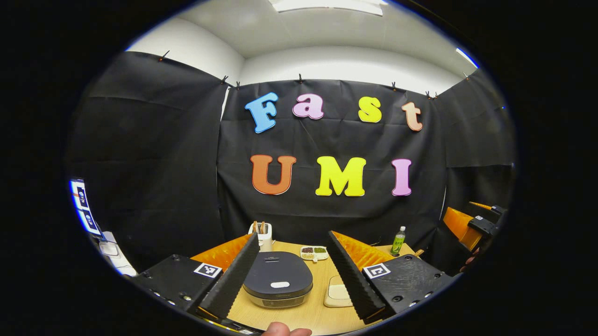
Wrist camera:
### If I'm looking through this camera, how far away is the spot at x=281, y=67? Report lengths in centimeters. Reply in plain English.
Estimated at 119.5 centimetres.

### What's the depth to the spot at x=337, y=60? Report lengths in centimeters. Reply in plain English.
I'd say 109.2 centimetres.

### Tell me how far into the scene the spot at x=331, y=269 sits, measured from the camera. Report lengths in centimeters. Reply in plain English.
The depth is 51.6 centimetres.

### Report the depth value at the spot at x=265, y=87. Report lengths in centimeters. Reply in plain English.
The spot at x=265, y=87 sits about 101.6 centimetres away.

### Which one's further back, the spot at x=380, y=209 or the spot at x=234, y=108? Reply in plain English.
I'd go with the spot at x=234, y=108.

